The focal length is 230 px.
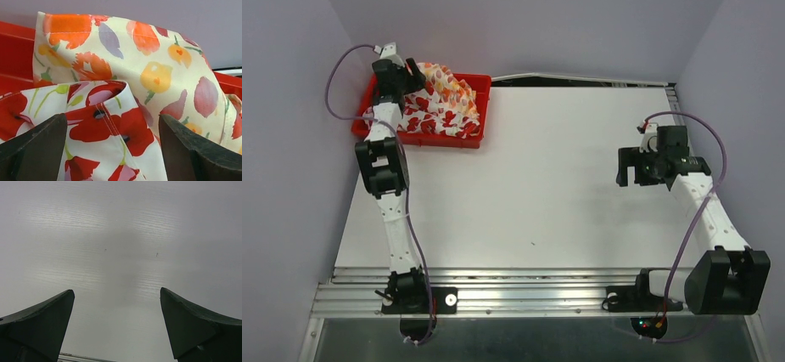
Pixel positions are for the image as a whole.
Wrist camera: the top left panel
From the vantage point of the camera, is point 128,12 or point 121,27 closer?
point 121,27

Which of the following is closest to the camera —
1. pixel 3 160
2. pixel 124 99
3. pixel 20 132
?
pixel 3 160

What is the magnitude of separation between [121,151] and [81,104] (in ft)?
0.184

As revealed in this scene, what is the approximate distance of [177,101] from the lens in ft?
0.598

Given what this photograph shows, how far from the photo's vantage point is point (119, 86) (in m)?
0.182

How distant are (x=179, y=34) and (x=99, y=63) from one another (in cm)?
8.4

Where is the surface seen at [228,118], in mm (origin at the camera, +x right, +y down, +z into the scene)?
(88, 22, 187)

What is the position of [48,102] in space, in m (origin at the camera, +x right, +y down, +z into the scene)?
(-0.066, 0.011, 0.210)

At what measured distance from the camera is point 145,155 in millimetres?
209

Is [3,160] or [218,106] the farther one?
[218,106]

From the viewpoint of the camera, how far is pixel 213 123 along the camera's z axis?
0.188 meters

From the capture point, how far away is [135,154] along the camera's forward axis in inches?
8.20

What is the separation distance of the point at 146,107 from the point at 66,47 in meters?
0.080

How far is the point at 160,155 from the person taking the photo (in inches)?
8.35

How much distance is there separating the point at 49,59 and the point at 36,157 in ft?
0.381

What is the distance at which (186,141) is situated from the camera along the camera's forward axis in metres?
0.095

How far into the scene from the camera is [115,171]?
8.01 inches

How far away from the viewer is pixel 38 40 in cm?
18.7

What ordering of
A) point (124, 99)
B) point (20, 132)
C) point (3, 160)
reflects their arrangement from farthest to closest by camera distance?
point (20, 132) > point (124, 99) > point (3, 160)

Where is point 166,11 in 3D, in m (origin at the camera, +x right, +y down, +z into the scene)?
(0.049, -0.083, 0.244)

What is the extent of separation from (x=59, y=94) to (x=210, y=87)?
0.130 m

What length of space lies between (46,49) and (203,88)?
0.130 metres
